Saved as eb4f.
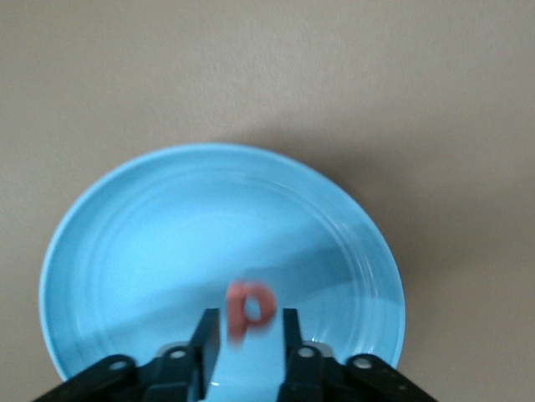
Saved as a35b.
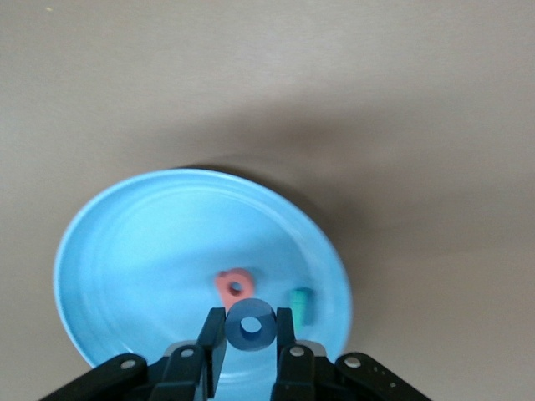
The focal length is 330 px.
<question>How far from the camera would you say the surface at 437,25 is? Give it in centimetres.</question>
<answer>17.7cm</answer>
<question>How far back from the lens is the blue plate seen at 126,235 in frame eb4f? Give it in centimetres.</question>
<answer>18.2cm</answer>
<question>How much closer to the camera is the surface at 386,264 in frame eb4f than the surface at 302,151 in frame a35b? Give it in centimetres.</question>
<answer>3.2cm</answer>
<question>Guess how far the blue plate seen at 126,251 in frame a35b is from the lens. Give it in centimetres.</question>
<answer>22.4cm</answer>
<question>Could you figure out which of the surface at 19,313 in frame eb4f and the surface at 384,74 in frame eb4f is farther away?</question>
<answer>The surface at 19,313 in frame eb4f</answer>
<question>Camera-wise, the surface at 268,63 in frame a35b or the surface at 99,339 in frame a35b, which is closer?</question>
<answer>The surface at 268,63 in frame a35b</answer>
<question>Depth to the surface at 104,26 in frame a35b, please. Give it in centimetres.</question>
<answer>18.6cm</answer>
